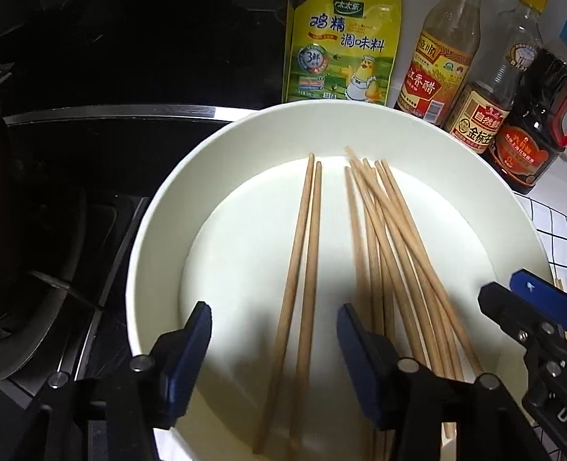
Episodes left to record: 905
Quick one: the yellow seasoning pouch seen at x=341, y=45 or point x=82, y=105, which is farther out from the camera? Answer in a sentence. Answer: Depth comparison of point x=82, y=105 and the yellow seasoning pouch seen at x=341, y=45: the farther is point x=82, y=105.
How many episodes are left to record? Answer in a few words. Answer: 905 episodes
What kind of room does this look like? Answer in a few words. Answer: A kitchen
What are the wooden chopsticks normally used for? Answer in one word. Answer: Eating
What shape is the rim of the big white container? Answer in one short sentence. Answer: The rim is round.
